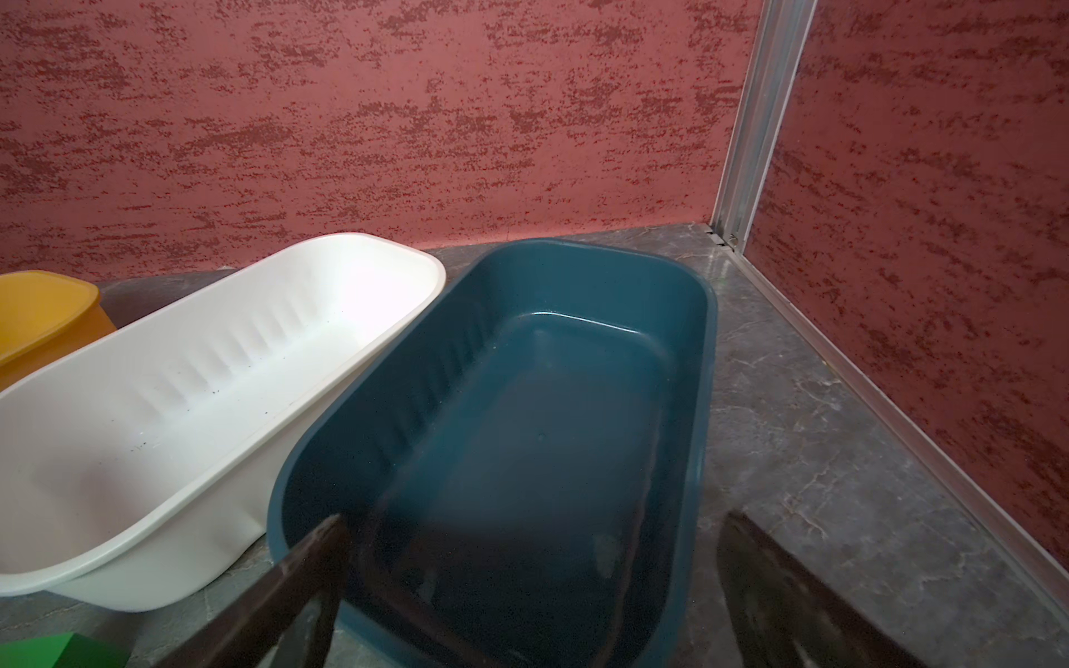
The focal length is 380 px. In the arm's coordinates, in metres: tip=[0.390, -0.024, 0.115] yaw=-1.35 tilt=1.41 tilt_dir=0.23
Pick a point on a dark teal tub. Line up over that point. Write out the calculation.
Dark teal tub: pixel (503, 457)
Spot straight below the gripper: (545, 666)
Error right in the image ≈ -0.021 m
Error up in the image ≈ 0.091 m
Image right, in the arm's axes = (cos(yaw), sin(yaw)) = (cos(-1.35), sin(-1.35)) = (0.219, -0.976)
Image up, in the arm's axes = (-sin(yaw), cos(yaw)) = (0.976, 0.219)
Move = error right · image right + error up · image up = -0.021 · (0.219, -0.976) + 0.091 · (0.976, 0.219) = (0.084, 0.040) m
New position = tip + move = (0.390, -0.024) + (0.084, 0.040) = (0.474, 0.016) m
Length of the move = √(0.084² + 0.040²) = 0.093 m
Lined up to begin with (within 0.02 m)? 0.093 ≥ 0.02, so no
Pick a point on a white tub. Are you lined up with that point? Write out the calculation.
White tub: pixel (150, 435)
Spot straight below the gripper: (545, 666)
Error right in the image ≈ -0.255 m
Error up in the image ≈ 0.116 m
Image right, in the arm's axes = (cos(yaw), sin(yaw)) = (cos(-1.35), sin(-1.35)) = (0.219, -0.976)
Image up, in the arm's axes = (-sin(yaw), cos(yaw)) = (0.976, 0.219)
Move = error right · image right + error up · image up = -0.255 · (0.219, -0.976) + 0.116 · (0.976, 0.219) = (0.057, 0.274) m
New position = tip + move = (0.390, -0.024) + (0.057, 0.274) = (0.447, 0.250) m
Length of the move = √(0.057² + 0.274²) = 0.280 m
Lined up (within 0.02 m)? 0.280 ≥ 0.02, so no
